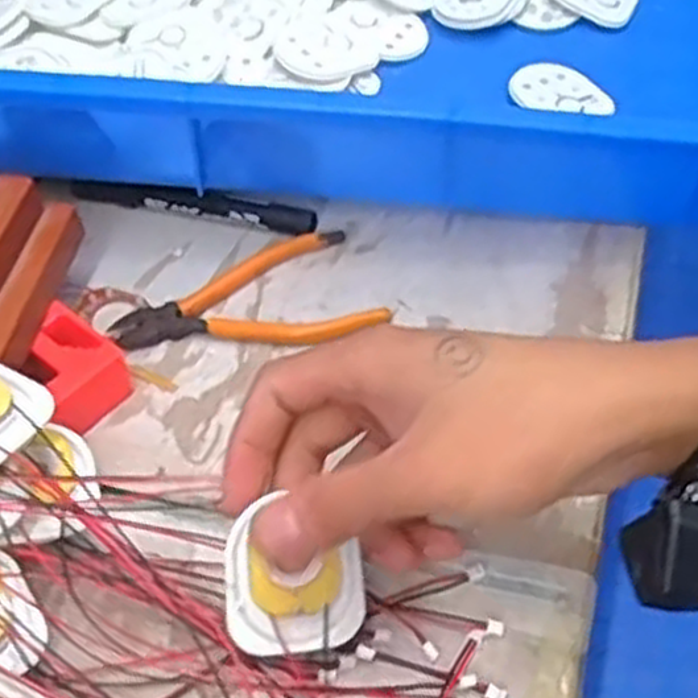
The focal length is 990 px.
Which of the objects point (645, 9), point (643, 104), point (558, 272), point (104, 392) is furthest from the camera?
point (645, 9)

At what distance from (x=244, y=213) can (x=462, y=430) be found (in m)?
0.246

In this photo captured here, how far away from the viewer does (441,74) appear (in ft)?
1.876

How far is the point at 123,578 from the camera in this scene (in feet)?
1.279

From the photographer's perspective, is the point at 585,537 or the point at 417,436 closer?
the point at 417,436

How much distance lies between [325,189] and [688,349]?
0.785 feet

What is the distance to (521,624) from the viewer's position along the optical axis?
15.04 inches

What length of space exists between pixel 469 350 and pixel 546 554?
0.116 metres

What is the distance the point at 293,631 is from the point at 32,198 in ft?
0.789

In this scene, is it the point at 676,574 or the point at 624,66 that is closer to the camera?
the point at 676,574

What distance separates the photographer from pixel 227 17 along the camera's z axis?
0.576 meters

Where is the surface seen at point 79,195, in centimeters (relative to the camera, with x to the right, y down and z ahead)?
(-14.8, -8.4, 54.5)

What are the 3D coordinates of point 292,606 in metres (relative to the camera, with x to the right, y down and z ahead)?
(-0.020, 0.092, 0.359)

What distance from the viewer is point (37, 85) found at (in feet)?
1.523

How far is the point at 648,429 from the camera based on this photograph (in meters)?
0.316

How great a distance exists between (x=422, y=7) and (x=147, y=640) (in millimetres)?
409

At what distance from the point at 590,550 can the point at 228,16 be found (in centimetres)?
36.7

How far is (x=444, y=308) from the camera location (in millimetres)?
491

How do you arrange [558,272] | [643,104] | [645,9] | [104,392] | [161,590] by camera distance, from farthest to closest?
1. [645,9]
2. [643,104]
3. [558,272]
4. [104,392]
5. [161,590]

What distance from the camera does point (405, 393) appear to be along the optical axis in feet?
1.085

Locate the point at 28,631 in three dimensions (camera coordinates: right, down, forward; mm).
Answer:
(-120, 106, 375)

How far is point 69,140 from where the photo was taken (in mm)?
499

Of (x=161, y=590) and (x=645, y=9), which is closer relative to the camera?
(x=161, y=590)
